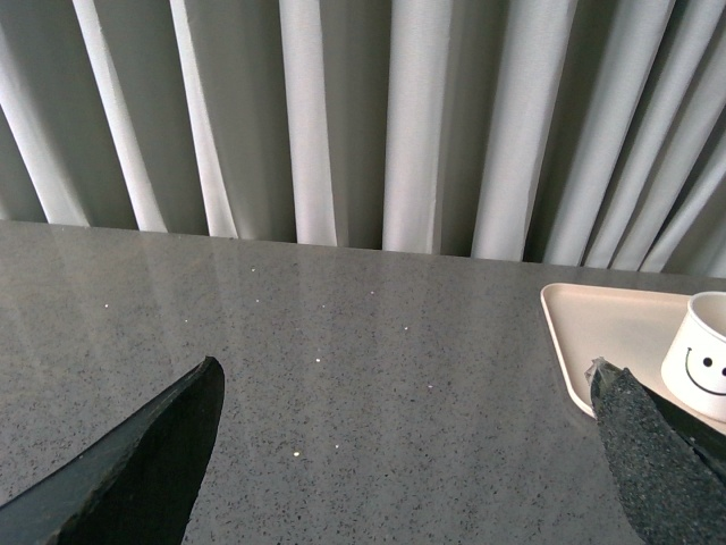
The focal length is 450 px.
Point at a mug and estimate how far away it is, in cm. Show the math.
Pixel: (694, 363)
Endpoints: (693, 295), (693, 408)
Span in the image = 408 - 295 = 113 px
True span: about 10.2 cm
Depth = focal length * true span / span in the image = 450 * 10.2 / 113 = 40.6 cm
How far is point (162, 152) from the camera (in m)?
0.645
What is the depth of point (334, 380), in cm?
43.6
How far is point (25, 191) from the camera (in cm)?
71.4
